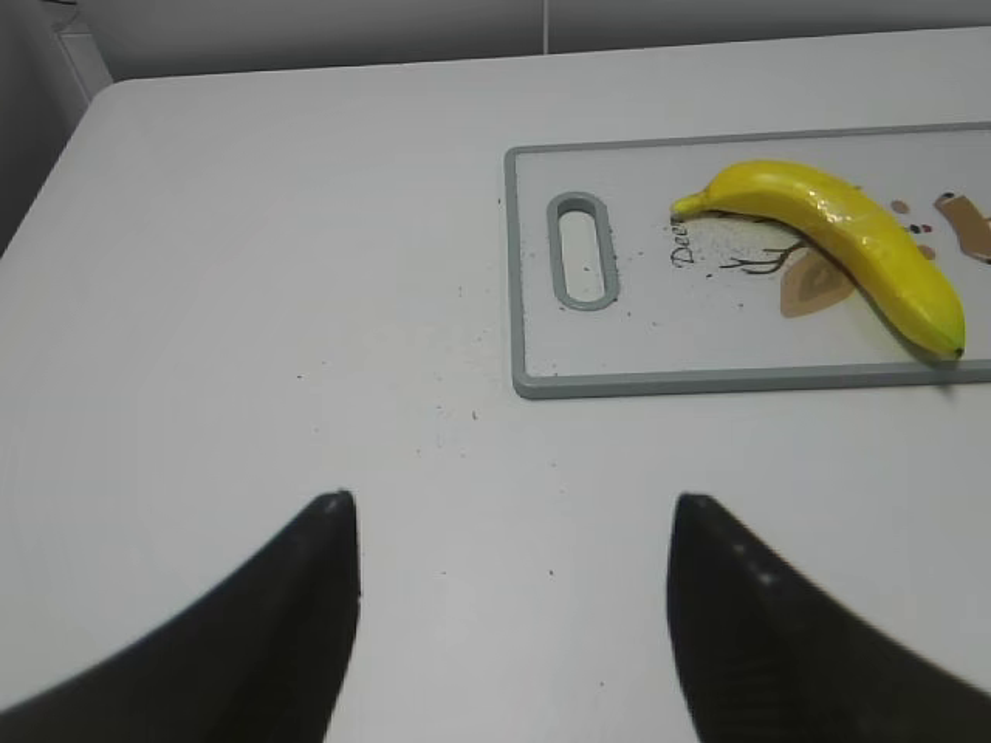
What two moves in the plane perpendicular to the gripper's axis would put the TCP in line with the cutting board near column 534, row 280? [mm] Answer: Right 17 millimetres / down 52 millimetres
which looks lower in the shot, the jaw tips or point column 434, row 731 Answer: Point column 434, row 731
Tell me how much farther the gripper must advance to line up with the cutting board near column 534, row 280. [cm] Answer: 35 centimetres
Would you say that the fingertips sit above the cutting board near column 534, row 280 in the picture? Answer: No
